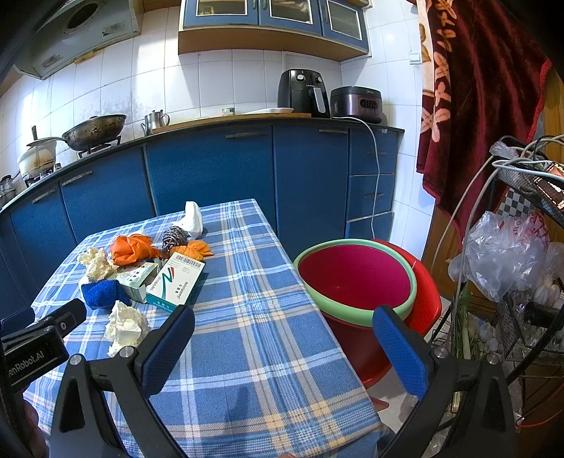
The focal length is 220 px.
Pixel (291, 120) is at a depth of 0.730 m.
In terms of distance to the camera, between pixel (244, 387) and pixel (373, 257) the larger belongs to pixel (373, 257).
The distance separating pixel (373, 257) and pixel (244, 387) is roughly 0.402 m.
